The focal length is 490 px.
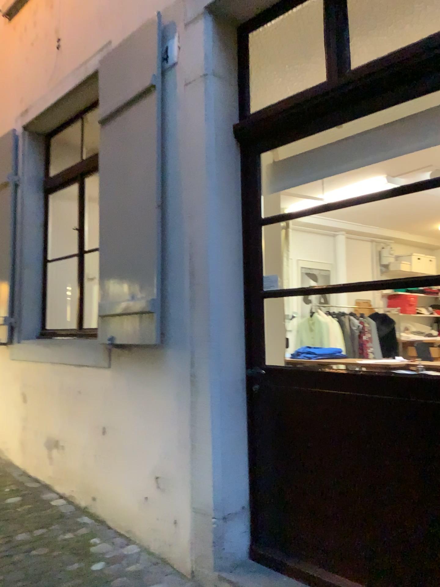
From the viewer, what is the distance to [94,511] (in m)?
2.95

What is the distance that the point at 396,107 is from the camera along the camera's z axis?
1980 millimetres

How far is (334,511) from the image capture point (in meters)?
2.03

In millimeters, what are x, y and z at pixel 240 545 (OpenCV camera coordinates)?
(102, 1218, 2299)

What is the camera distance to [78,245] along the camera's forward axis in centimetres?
373

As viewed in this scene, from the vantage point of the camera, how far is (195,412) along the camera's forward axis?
2.36m

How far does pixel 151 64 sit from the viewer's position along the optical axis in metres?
2.62

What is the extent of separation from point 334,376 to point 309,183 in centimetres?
90

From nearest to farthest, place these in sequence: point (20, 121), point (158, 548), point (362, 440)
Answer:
point (362, 440), point (158, 548), point (20, 121)

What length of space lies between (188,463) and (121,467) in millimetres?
600

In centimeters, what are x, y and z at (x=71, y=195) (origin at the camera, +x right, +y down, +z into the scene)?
(-118, -74, 390)

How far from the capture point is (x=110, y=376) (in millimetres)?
2926

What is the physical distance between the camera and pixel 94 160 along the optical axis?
12.2 ft

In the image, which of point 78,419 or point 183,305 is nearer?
point 183,305

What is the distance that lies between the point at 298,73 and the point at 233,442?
69.7 inches

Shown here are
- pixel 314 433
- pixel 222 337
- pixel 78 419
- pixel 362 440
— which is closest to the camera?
pixel 362 440

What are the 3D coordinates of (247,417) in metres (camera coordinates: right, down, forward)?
(0.14, 0.64, 2.41)

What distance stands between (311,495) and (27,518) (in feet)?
5.82

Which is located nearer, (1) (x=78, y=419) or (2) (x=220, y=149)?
(2) (x=220, y=149)

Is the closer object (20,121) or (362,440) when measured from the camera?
(362,440)

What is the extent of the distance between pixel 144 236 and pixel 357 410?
137 cm

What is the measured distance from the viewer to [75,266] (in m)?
3.73

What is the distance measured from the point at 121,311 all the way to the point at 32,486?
1.58 meters
